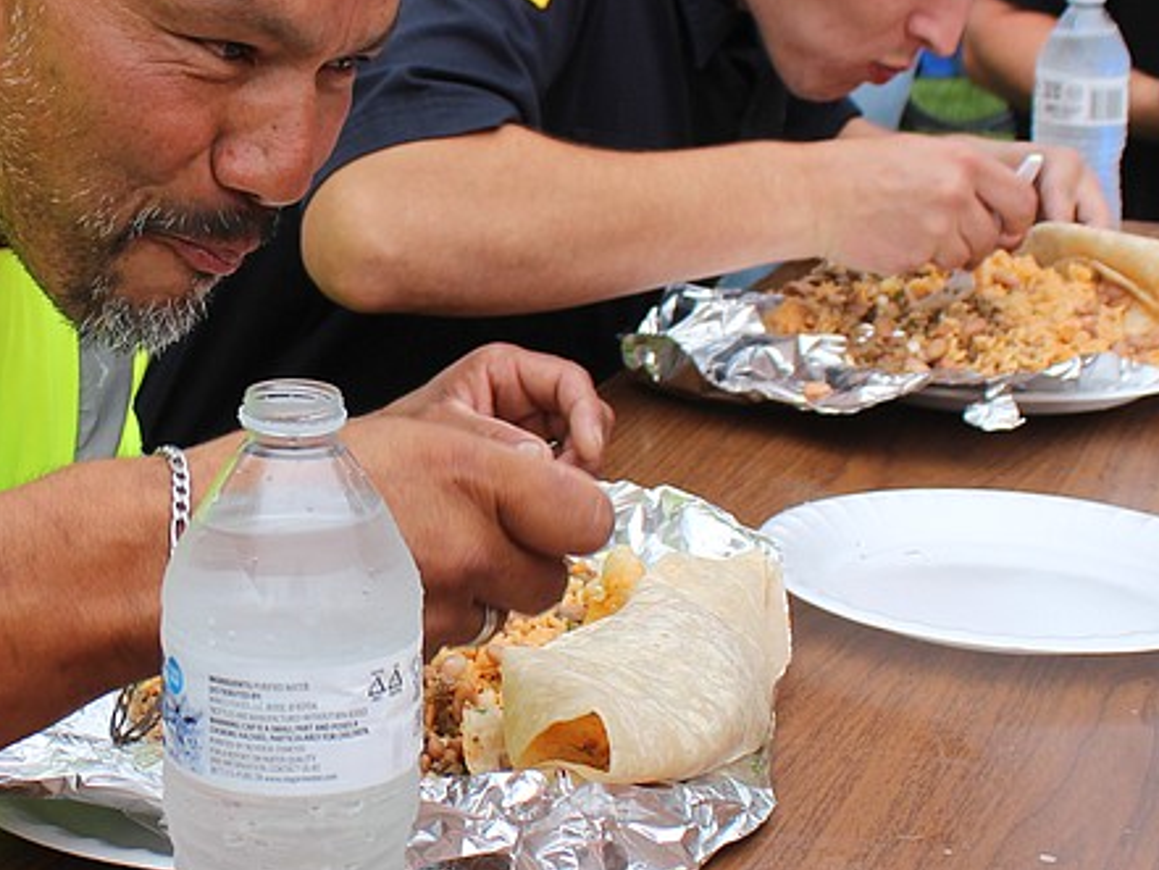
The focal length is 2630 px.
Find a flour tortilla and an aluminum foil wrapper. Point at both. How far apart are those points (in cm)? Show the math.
Flour tortilla: at (658, 674), depth ≈ 88.3 cm
Aluminum foil wrapper: at (474, 808), depth ≈ 83.0 cm
Gap across the image ≈ 7.6 cm
Depth gap = 88.3 - 83.0 = 5.3 cm
Distance = sqrt(gap across the image^2 + depth gap^2) = sqrt(7.6^2 + 5.3^2) = 9.3 cm
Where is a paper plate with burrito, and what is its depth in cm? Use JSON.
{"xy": [519, 729], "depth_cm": 89.2}
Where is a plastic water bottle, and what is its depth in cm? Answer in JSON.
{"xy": [293, 795], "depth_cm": 68.4}
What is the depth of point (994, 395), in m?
1.28
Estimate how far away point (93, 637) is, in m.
0.76
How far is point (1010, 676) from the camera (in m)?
0.98
